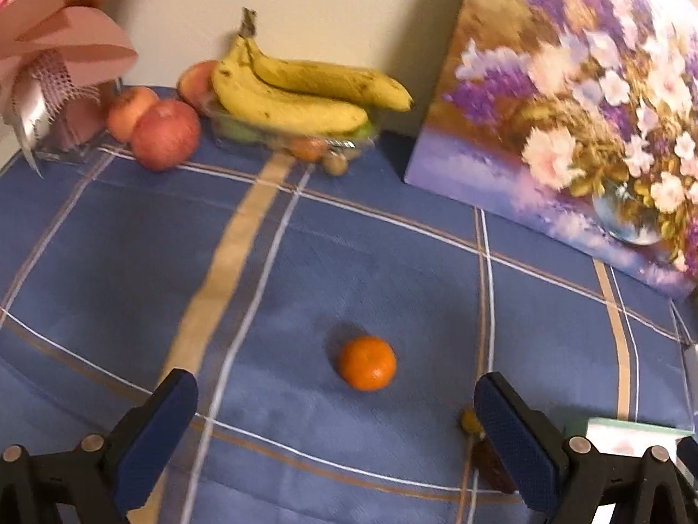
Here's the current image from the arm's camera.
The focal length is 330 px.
- Looking from the bottom of the picture upward, is the orange at column 368, row 363 seen later than the red apple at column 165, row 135?
1: no
2: yes
- 1: no
- Once the picture is given a quarter turn to the right, is the orange at column 368, row 363 positioned higher or lower than the red apple?
1: higher
2: lower
- 2: lower
- If I drag the red apple straight toward the orange at column 368, row 363, which way does it move in the image, left or right?
1: right
2: left
- 1: right
